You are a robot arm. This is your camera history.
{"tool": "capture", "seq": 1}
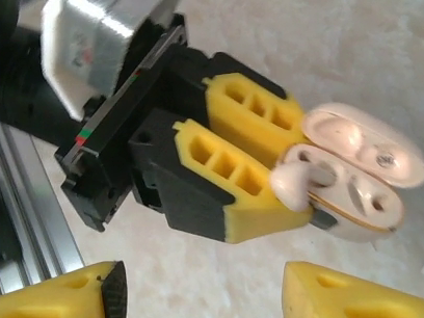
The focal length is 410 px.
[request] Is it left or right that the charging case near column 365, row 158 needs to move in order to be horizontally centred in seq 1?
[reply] left
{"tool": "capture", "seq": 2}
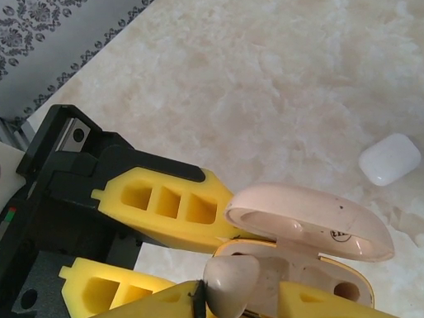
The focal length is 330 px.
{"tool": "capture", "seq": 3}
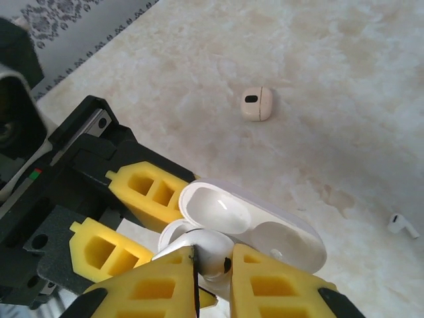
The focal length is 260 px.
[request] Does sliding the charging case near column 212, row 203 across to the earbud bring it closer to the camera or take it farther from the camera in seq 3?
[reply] farther
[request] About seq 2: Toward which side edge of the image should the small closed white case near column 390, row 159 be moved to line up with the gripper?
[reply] left
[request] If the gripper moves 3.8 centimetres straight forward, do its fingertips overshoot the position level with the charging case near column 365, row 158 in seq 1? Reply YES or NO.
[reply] NO
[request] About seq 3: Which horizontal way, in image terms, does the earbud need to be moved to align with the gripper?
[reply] left
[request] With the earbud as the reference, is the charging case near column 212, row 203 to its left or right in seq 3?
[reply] left
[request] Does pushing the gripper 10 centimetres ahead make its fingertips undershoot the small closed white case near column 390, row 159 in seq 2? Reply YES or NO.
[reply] YES
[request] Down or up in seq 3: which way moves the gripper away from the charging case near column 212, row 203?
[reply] down
